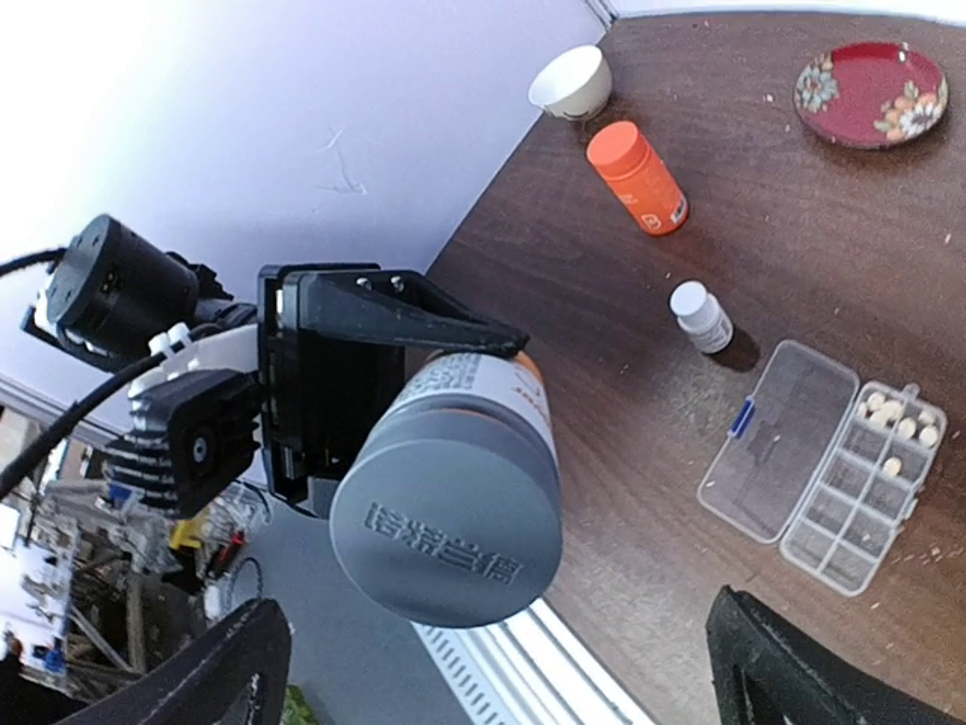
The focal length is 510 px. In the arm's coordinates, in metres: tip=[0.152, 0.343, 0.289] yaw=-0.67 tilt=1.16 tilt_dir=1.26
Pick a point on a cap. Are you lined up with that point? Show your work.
Cap: at (446, 521)
Going straight down, the gripper lands at: (772, 630)
Error right in the image ≈ -0.005 m
Error up in the image ≈ 0.023 m
Image right, in the arm's axes = (cos(yaw), sin(yaw)) = (cos(-0.67), sin(-0.67)) = (0.784, -0.621)
Image up, in the arm's axes = (-sin(yaw), cos(yaw)) = (0.621, 0.784)
Move = error right × image right + error up × image up = -0.005 × (0.784, -0.621) + 0.023 × (0.621, 0.784) = (0.010, 0.021) m
New position = tip + move = (0.152, 0.343) + (0.010, 0.021) = (0.162, 0.364) m
Distance to move = √(0.010² + 0.021²) = 0.023 m
Lined up (within 0.02 m)? 0.023 ≥ 0.02, so no
